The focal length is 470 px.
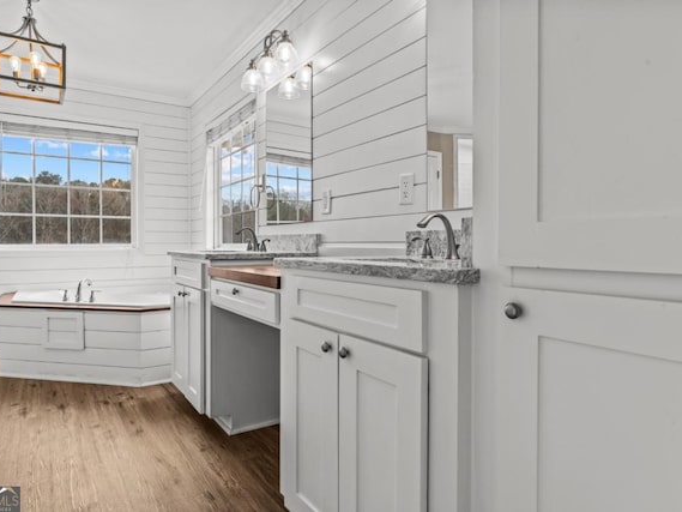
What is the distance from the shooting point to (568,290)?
83 centimetres

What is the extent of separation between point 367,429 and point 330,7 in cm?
212

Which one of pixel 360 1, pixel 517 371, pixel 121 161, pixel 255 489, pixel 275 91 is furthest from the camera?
pixel 121 161

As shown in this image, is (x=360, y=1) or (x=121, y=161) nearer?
(x=360, y=1)

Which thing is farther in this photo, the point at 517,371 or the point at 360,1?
the point at 360,1

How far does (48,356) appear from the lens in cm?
327

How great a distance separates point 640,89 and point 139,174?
4.56 metres

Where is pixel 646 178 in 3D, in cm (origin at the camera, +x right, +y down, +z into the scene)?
(47, -12, 73)

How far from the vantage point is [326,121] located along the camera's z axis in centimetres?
247

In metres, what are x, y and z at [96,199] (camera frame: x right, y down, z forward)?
(-2.35, -0.54, 4.43)

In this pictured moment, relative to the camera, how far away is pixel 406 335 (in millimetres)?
1083

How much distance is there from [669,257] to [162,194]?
460cm

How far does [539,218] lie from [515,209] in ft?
0.18

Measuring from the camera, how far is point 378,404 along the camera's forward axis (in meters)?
1.17

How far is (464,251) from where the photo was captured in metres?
1.07

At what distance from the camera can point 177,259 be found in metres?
2.83

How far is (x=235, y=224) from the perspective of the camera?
387cm

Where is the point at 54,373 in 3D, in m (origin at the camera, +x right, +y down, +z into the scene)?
(-2.03, 0.83, 3.26)

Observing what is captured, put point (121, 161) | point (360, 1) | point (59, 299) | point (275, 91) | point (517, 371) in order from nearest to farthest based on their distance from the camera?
point (517, 371)
point (360, 1)
point (275, 91)
point (59, 299)
point (121, 161)

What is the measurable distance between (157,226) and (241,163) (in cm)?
147

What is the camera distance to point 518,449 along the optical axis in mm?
914

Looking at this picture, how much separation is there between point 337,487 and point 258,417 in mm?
1211

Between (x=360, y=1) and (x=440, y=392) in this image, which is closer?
(x=440, y=392)
